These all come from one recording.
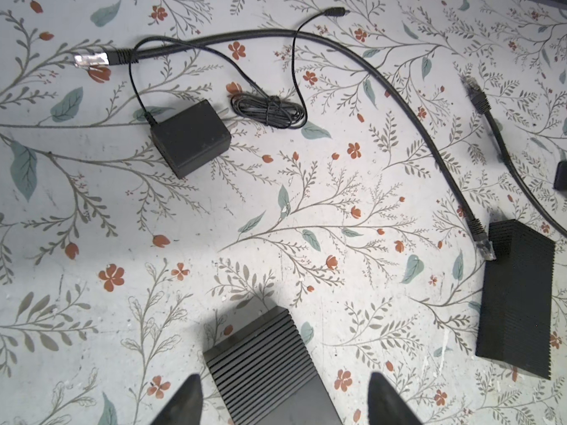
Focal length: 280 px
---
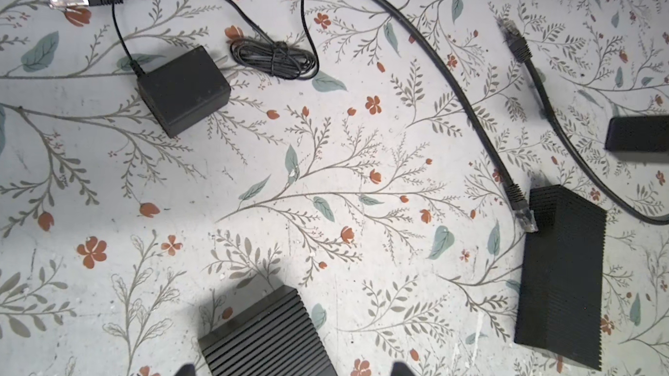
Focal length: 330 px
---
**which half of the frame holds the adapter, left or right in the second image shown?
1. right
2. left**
2

